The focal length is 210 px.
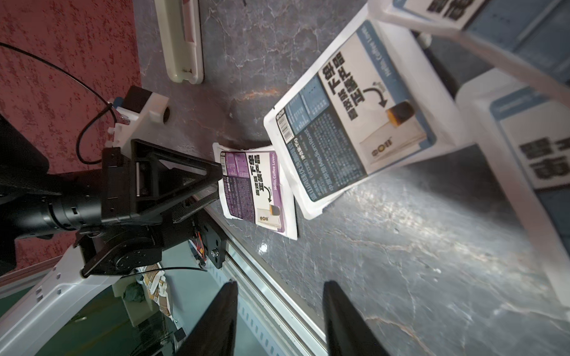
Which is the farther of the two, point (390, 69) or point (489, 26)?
point (390, 69)

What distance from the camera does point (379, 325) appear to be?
17.5cm

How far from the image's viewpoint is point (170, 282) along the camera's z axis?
0.617m

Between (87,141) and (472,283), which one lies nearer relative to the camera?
(472,283)

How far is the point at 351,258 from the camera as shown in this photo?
0.178 meters

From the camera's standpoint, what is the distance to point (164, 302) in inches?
24.61

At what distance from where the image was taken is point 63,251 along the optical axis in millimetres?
522

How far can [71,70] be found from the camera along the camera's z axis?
403 mm

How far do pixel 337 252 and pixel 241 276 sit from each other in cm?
18.6

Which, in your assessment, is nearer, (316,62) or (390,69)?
(390,69)

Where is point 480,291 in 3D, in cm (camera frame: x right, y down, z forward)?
(11.1, 6.0, 12.5)

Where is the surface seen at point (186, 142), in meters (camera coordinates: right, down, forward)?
(-0.168, -0.056, 0.348)

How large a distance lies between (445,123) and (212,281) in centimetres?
41.5

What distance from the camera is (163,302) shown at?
62.8cm

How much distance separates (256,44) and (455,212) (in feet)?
0.657

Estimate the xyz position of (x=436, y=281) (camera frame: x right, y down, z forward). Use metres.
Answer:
(0.097, 0.062, 0.139)

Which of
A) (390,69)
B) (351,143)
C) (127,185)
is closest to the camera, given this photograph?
(390,69)

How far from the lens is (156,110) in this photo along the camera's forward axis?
23.4 centimetres

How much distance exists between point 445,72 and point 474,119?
0.027 metres

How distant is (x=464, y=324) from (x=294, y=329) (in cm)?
17.6

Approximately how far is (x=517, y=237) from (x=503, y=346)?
0.205 feet

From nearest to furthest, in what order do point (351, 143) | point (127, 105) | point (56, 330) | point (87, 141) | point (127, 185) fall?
point (351, 143) < point (127, 185) < point (127, 105) < point (56, 330) < point (87, 141)

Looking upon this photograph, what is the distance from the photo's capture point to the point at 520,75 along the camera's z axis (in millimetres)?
89
